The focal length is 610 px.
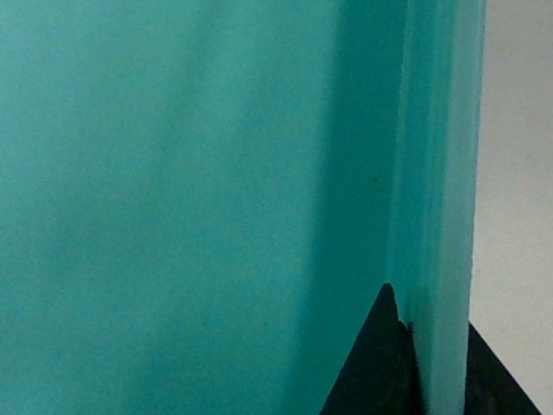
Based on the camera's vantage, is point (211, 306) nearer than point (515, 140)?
Yes

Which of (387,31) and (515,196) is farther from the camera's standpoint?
(515,196)

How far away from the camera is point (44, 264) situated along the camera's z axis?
7.49 inches

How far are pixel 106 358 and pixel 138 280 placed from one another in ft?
0.075

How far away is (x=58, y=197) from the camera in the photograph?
19.2 centimetres

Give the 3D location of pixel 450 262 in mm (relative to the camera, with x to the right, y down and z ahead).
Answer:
(24, 8, 82)

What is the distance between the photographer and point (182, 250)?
18.5 cm

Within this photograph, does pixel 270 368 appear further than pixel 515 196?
No

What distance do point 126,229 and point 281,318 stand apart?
0.053 m

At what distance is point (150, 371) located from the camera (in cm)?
18.1

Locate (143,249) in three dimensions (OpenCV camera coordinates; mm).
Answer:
(-38, 12, 187)

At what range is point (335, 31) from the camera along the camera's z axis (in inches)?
7.32

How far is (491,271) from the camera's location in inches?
9.18

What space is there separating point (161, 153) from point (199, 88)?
23mm

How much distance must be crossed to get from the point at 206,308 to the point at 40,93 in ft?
0.275

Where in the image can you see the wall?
(446, 91)

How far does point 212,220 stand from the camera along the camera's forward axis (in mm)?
185

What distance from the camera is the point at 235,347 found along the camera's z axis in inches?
7.02
